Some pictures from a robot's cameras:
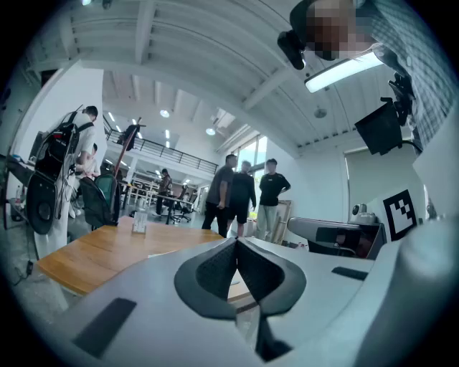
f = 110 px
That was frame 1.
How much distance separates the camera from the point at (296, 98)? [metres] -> around 1.4 m
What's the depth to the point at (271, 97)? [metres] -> around 1.5 m
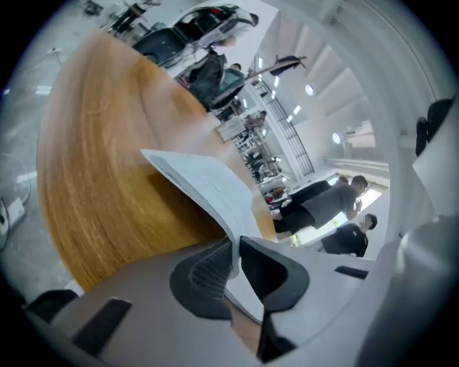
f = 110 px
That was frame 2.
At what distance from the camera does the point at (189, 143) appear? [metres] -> around 0.2 m
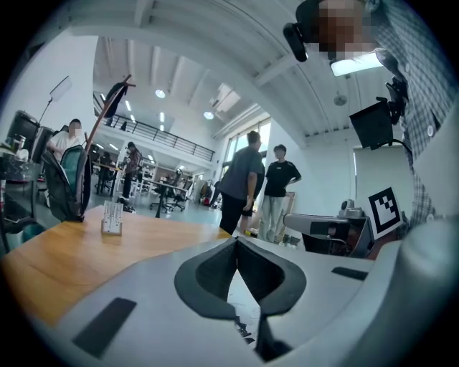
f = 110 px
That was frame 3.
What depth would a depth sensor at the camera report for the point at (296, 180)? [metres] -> around 1.7 m
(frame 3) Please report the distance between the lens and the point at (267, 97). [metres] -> around 1.4 m
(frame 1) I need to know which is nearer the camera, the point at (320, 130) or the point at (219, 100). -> the point at (219, 100)
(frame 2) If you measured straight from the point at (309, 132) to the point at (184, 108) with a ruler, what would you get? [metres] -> around 6.4 m
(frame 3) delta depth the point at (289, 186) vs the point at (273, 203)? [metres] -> around 0.8 m
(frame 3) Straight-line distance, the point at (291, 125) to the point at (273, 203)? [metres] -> around 1.6 m
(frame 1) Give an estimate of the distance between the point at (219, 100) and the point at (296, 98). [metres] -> around 1.3 m
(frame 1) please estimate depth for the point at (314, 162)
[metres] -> around 2.2 m
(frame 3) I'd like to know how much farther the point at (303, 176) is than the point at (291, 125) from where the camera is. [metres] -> around 0.4 m
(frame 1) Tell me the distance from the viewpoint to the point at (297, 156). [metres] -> around 2.6 m
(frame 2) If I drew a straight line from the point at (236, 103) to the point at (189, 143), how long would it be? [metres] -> around 3.9 m
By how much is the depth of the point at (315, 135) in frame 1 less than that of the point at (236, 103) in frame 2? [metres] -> 1.1 m
